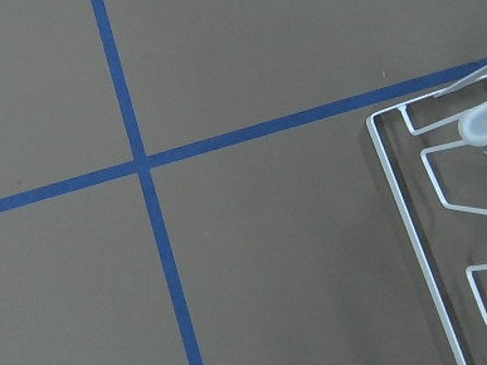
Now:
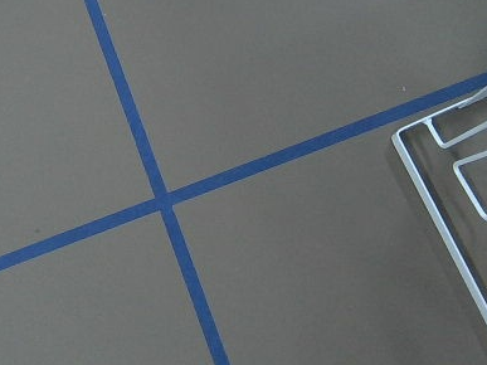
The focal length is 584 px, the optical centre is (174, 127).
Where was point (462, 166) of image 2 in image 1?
[430, 154]
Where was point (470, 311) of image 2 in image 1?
[420, 290]
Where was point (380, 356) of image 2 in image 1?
[332, 325]
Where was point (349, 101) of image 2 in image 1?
[329, 81]
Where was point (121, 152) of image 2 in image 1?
[104, 114]
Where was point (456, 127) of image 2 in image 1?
[429, 116]
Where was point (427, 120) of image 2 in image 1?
[402, 106]
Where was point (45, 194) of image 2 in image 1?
[29, 148]
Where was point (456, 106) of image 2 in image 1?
[431, 95]
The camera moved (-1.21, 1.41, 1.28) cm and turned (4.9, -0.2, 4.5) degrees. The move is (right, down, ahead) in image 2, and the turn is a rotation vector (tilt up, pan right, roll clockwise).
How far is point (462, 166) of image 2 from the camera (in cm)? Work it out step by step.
Same point in image 1: (430, 154)
Lens distortion: small
With the camera's turn undone = (430, 154) rotated by (-4.9, 0.2, -4.5) degrees = (437, 184)
Shift in x = 437 − 462 = -25 px
Pixels from centre = 437 − 174 = 263 px
Depth = (focal length × move right − pixels from centre × move ahead) / shift = (584 × (-1.21) − 263 × 1.28) / (-25) = (-706.64 − 336.64) / (-25) = -1043.28 / (-25) = 41.7 cm
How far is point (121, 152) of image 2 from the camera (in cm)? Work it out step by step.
Same point in image 1: (104, 114)
Lens distortion: small
With the camera's turn undone = (104, 114) rotated by (-4.9, 0.2, -4.5) degrees = (107, 169)
Shift in y = 169 − 152 = 17 px
Pixels from centre = 169 − 127 = 42 px
Depth = (focal length × move down − pixels from centre × move ahead) / shift = (584 × 1.41 − 42 × 1.28) / 17 = (823.44 − 53.76) / 17 = 769.68 / 17 = 45.3 cm
